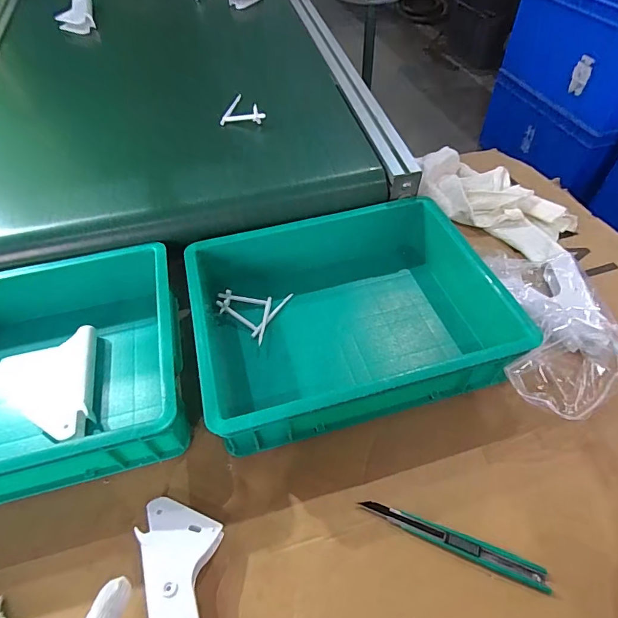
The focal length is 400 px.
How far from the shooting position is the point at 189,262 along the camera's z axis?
0.490 metres

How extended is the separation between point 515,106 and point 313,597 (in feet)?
6.789

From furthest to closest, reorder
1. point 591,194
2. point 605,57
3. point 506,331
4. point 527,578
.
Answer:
1. point 591,194
2. point 605,57
3. point 506,331
4. point 527,578

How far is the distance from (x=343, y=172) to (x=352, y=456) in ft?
1.198

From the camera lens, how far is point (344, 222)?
0.560m

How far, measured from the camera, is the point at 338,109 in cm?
62.2

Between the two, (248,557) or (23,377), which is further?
(23,377)

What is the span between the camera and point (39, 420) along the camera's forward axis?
17.06 inches

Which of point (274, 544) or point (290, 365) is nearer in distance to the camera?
point (274, 544)

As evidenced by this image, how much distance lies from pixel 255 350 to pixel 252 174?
0.241 m

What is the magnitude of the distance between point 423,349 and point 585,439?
184mm

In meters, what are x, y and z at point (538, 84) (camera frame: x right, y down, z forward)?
(0.937, -0.922, 1.672)

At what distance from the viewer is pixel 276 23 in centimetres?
79.2

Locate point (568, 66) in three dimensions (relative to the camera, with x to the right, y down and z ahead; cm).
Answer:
(96.9, -90.9, 152.9)

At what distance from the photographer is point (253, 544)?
0.370m

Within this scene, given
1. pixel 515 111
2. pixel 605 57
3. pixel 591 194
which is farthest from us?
pixel 515 111

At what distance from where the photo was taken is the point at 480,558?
35.0 cm

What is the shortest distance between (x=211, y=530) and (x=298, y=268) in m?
0.355

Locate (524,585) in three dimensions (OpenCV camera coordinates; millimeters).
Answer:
(179, 230, 339)

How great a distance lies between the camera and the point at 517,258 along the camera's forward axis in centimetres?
57.3

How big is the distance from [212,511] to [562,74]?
6.326 ft

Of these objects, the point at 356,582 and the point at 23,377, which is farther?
the point at 23,377

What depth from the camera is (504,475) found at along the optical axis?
39.7 centimetres
